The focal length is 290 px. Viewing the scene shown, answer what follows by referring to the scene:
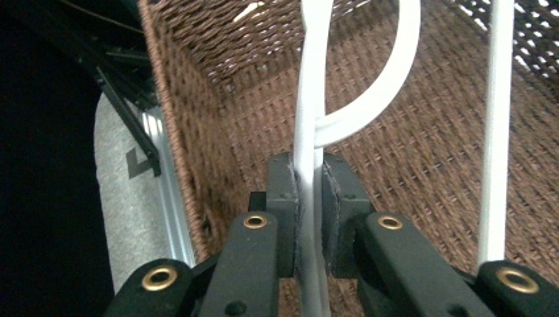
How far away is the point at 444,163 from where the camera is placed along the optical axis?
0.237 metres

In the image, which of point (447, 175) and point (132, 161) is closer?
point (447, 175)

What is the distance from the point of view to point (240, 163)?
0.927 feet

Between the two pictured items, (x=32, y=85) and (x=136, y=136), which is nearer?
(x=32, y=85)

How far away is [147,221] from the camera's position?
3.647 ft

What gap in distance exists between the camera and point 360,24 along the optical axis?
300 millimetres

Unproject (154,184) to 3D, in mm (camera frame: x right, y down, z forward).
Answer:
(-507, 103, 1161)

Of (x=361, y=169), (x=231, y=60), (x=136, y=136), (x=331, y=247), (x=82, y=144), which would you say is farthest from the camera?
(x=136, y=136)

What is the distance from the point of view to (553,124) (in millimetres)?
225

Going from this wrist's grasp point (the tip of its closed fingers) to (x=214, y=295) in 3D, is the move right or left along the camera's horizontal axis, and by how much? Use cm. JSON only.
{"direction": "left", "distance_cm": 2.1}

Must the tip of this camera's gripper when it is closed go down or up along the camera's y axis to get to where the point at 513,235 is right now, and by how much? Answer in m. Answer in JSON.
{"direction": "down", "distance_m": 0.049}

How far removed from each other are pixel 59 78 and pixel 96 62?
0.425 feet

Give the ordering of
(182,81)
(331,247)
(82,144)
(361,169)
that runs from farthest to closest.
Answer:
(82,144) > (361,169) > (182,81) > (331,247)

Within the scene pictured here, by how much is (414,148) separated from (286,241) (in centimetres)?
20.5

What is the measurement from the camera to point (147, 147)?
121.1 centimetres

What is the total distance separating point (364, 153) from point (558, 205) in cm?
14.1

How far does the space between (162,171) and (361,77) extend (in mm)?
1062

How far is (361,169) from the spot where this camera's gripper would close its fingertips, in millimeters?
153

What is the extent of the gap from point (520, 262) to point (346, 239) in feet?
0.656

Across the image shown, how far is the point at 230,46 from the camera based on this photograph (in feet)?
0.943

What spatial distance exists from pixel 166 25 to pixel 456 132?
0.861ft

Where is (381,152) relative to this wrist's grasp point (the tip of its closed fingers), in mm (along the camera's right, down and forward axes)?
(81, -13, 140)

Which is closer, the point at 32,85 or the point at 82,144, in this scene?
the point at 32,85

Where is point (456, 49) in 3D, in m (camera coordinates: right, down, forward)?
(0.167, -0.103, 0.267)

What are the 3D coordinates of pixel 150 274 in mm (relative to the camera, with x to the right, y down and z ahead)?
(-27, 24, 59)

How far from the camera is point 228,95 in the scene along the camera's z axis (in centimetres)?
31.5

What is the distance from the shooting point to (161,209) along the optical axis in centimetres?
111.5
